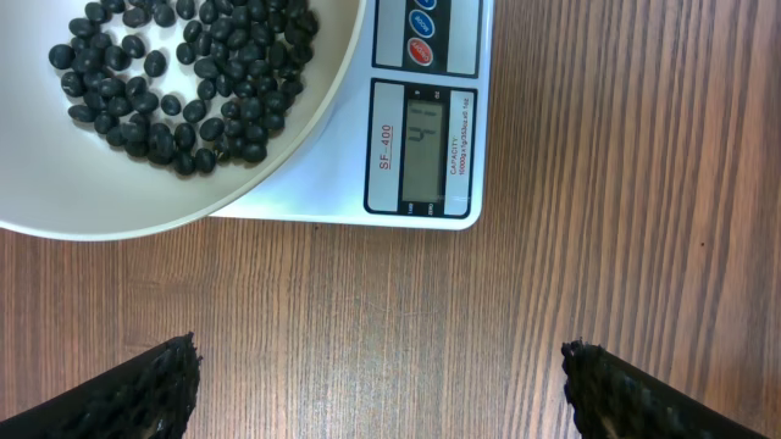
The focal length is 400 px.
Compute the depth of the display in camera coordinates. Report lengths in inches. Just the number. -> 8.0
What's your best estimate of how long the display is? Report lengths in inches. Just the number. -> 2.0
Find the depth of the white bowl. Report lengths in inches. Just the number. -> 5.9
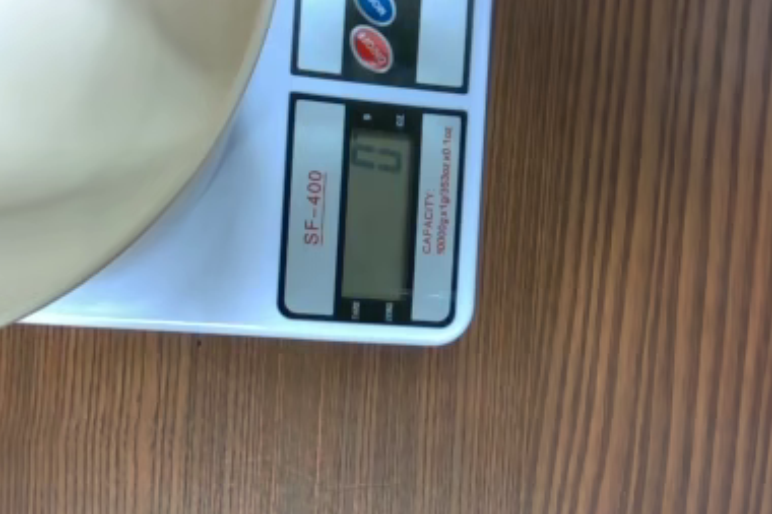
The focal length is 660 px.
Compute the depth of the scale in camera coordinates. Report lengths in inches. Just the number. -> 7.9
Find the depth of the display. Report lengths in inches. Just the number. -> 8.0
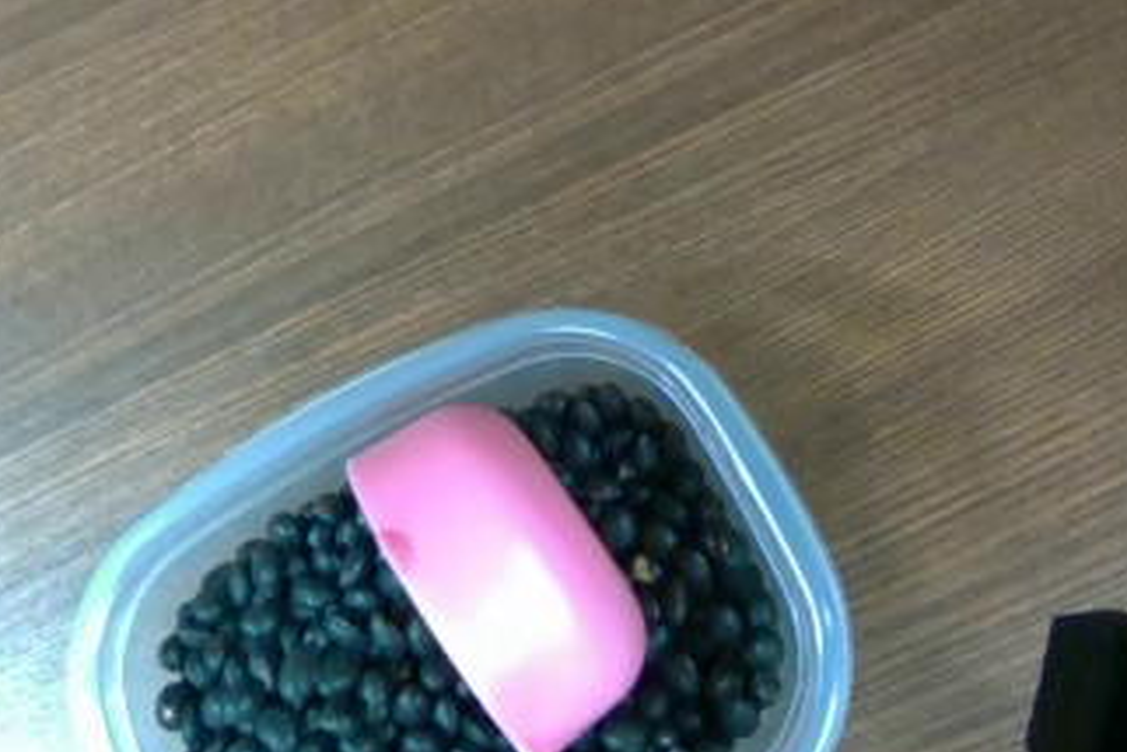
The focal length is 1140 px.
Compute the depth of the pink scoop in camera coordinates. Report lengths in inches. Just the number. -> 8.5
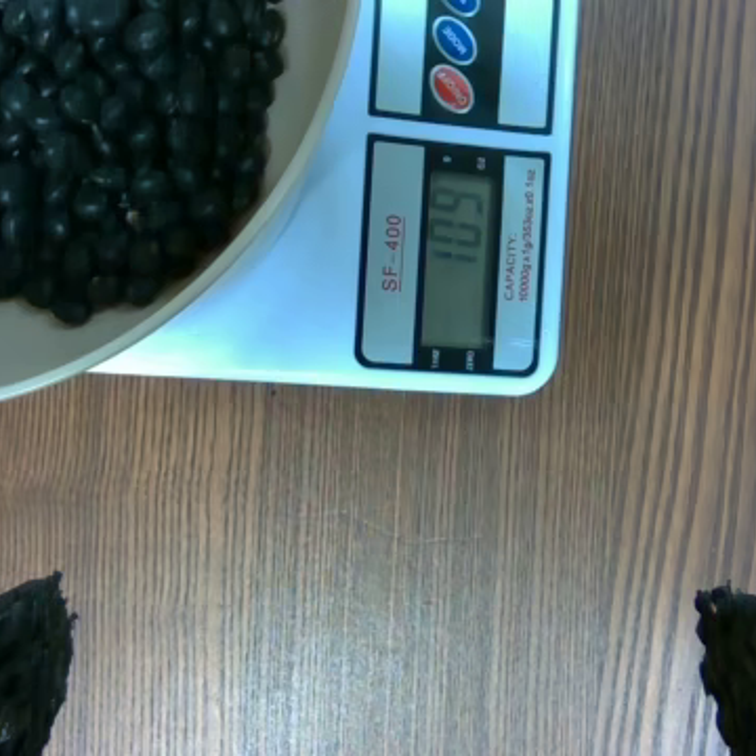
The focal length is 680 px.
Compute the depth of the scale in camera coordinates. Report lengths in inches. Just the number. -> 7.9
